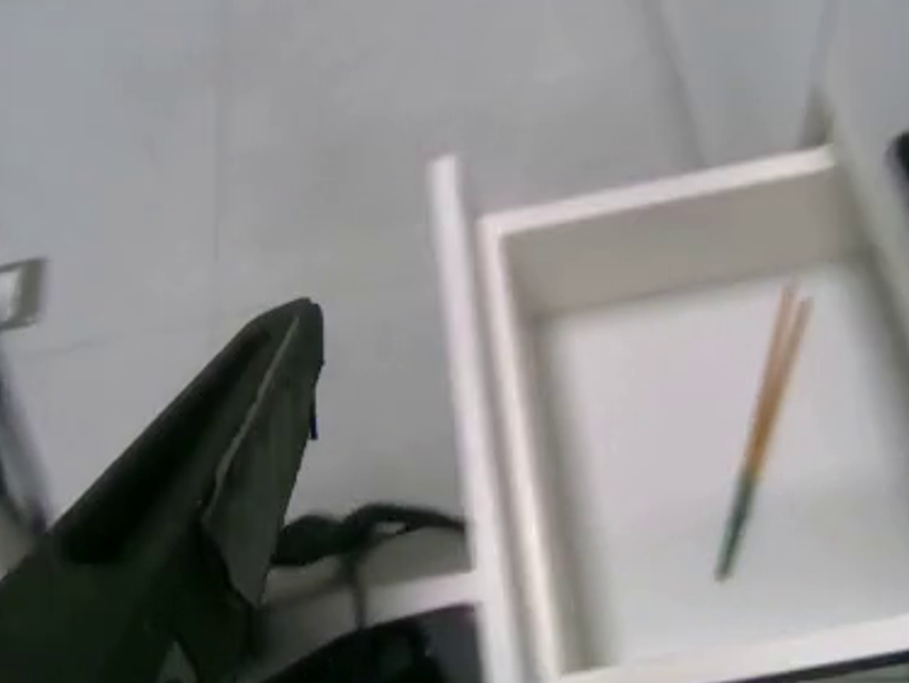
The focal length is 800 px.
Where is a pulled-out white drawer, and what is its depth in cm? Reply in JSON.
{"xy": [611, 288], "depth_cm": 64.0}
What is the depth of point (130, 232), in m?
1.25
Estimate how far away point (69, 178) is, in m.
1.33
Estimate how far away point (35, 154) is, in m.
1.37
